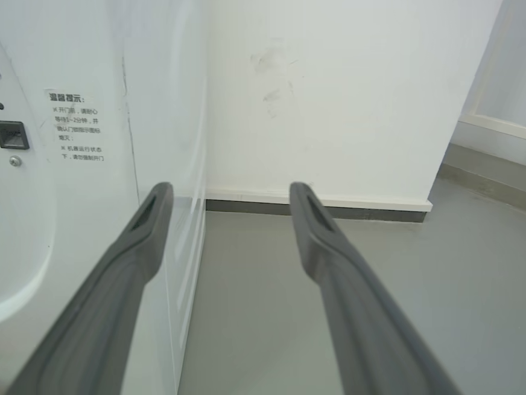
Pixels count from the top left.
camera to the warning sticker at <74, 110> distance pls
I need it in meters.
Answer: 0.197 meters.
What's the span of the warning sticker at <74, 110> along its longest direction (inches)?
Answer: 1.9 inches.
